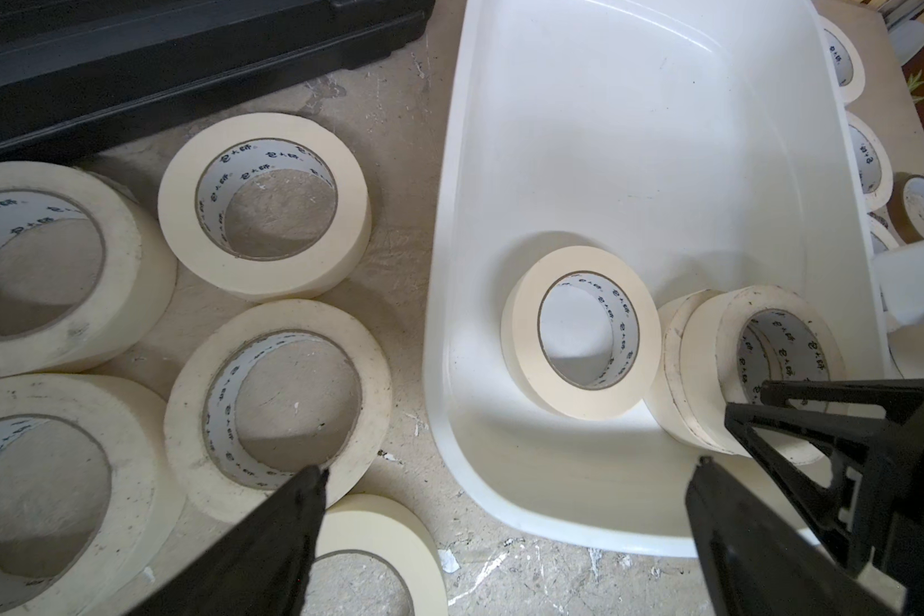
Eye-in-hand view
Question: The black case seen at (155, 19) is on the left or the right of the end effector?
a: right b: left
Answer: b

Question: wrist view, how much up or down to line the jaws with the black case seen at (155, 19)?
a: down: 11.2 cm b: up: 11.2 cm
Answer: b

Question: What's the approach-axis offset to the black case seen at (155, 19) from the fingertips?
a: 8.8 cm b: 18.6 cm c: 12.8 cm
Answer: b

